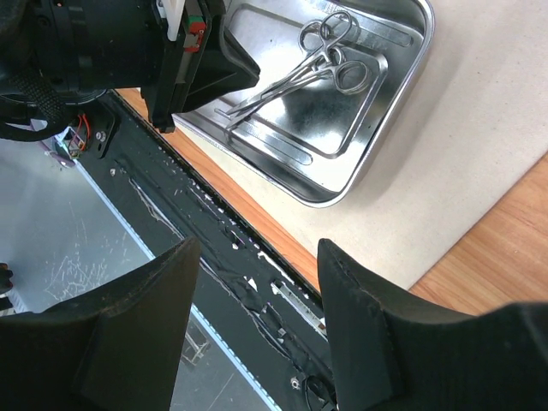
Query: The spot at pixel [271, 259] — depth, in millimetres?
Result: 338
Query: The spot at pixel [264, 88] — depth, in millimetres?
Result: 322
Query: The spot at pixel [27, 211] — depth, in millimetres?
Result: 605
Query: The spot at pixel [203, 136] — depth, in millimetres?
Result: 304
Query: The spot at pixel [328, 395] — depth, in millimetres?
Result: 309
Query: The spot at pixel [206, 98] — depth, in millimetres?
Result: 264
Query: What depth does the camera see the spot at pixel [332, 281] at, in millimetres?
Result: 113
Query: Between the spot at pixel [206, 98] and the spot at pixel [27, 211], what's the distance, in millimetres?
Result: 532
